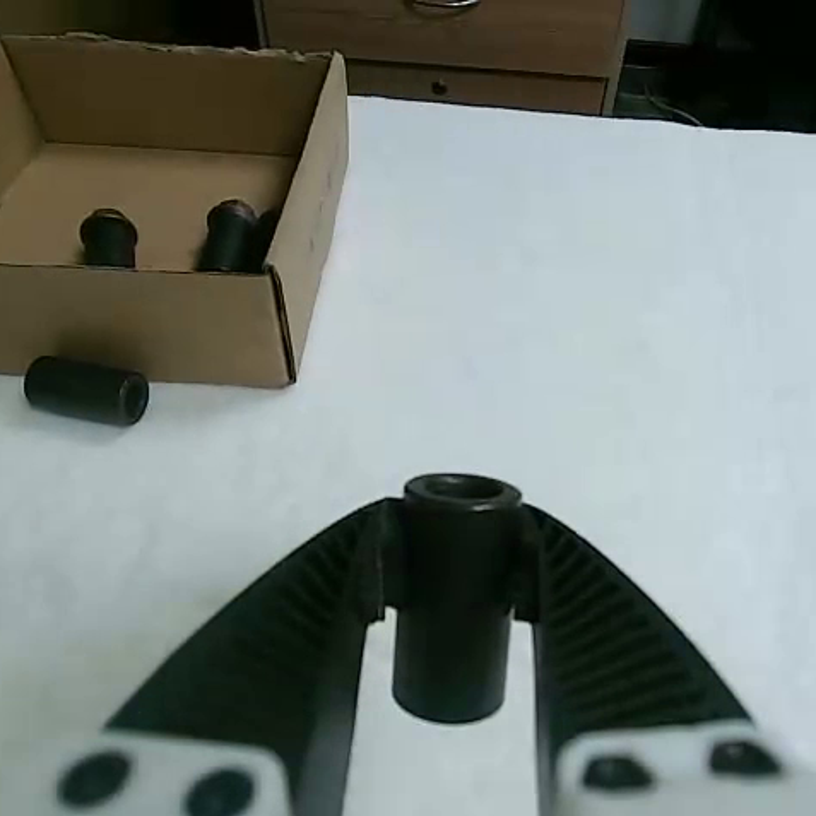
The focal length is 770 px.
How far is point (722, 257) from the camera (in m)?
0.341
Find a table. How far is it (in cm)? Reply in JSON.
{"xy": [690, 310], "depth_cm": 31.5}
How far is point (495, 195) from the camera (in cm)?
36.1
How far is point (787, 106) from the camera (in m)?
1.902
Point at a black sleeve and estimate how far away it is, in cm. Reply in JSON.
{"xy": [455, 616], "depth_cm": 12.3}
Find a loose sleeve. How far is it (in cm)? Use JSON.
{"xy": [88, 392], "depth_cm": 24.9}
